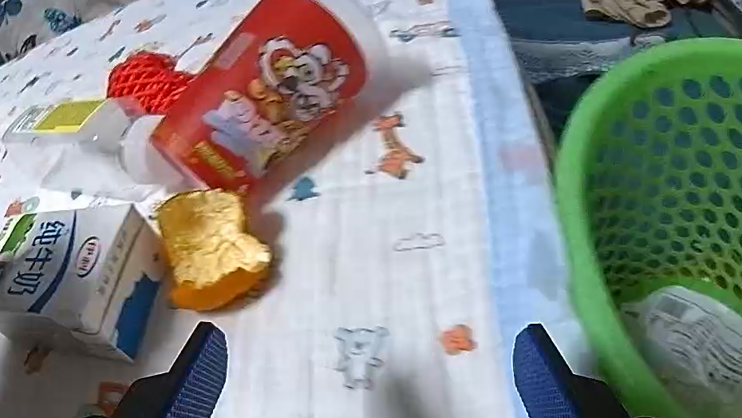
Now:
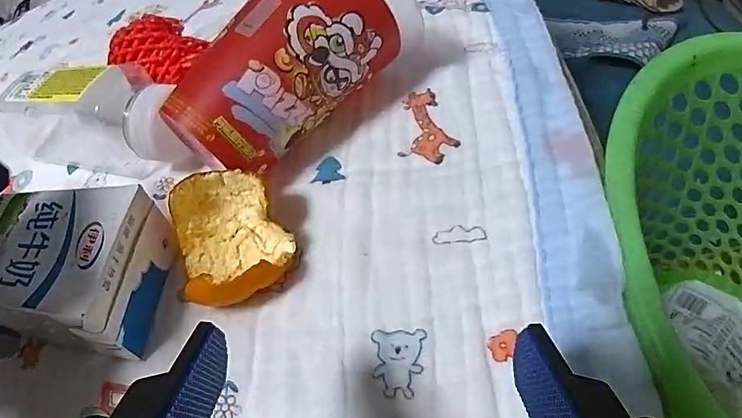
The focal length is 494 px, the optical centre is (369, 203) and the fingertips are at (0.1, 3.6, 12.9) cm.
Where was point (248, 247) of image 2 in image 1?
[229, 259]
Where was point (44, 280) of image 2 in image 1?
[47, 289]
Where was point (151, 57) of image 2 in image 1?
[146, 90]
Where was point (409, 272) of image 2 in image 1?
[372, 276]
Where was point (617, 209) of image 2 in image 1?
[566, 211]
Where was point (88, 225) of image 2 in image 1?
[87, 239]
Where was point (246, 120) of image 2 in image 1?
[225, 144]
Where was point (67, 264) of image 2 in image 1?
[67, 274]
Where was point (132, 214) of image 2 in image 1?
[125, 229]
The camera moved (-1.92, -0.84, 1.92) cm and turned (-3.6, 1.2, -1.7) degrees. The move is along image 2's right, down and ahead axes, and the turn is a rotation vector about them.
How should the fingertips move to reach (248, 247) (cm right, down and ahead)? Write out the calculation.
Match in image 1: (229, 259)
Lens distortion: too large to triangulate
Depth by eye ≈ 18.7 cm
Right of the camera = (x - centre x) · depth / focal length = (248 - 369) · 18.7 / 494 = -4.6 cm
Down from the camera = (y - centre y) · depth / focal length = (247 - 203) · 18.7 / 494 = 1.7 cm
Offset = (right, down, depth) - fingertips = (-4.6, 1.7, 18.7) - (0.1, 3.6, 12.9) = (-4.7, -1.9, 5.8) cm
Between the fingers? no
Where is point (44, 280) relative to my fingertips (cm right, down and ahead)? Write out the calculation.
Match in image 1: (47, 289)
Lens distortion: large, but it mostly cancels out here
Without the rotation = (47, 289) rotated by (3.6, -1.2, 1.7) degrees = (33, 249)
Shift in y = 249 - 280 = -31 px
Pixels from centre = 249 - 203 = 46 px
Depth = (focal length · move down - pixels from centre · move ahead) / shift = (494 · (-0.84) - 46 · 1.92) / (-31) = (-414.96 - 88.32) / (-31) = -503.28 / (-31) = 16.2 cm
Right of the camera ≈ -12.9 cm
Down from the camera ≈ 3.0 cm
Offset = (right, down, depth) - fingertips = (-12.9, 3.0, 16.2) - (0.1, 3.6, 12.9) = (-13.0, -0.6, 3.3) cm
Between the fingers? no
